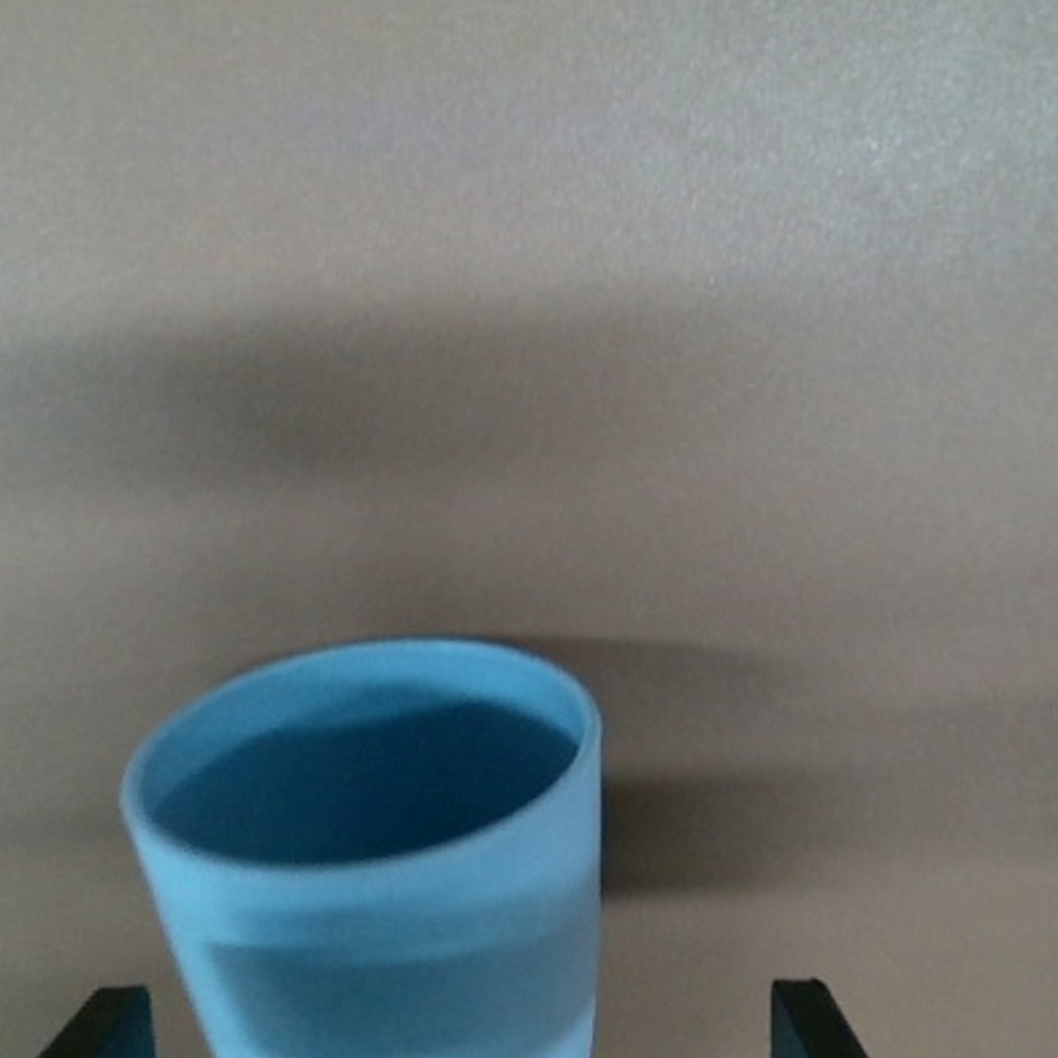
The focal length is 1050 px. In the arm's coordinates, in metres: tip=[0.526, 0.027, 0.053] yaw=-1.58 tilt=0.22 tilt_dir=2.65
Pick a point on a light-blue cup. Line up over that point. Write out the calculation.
Light-blue cup: at (369, 821)
Spot straight below the gripper: (465, 1005)
Error right in the picture ≈ -0.028 m
Error up in the picture ≈ 0.004 m
Picture right, in the arm's axes = (cos(yaw), sin(yaw)) = (cos(-1.58), sin(-1.58)) = (-0.009, -1.000)
Picture up, in the arm's axes = (-sin(yaw), cos(yaw)) = (1.000, -0.009)
Move = error right × picture right + error up × picture up = -0.028 × (-0.009, -1.000) + 0.004 × (1.000, -0.009) = (0.004, 0.028) m
New position = tip + move = (0.526, 0.027) + (0.004, 0.028) = (0.530, 0.055) m
Length of the move = √(0.004² + 0.028²) = 0.028 m
Already lined up (within 0.02 m)? 0.028 ≥ 0.02, so no
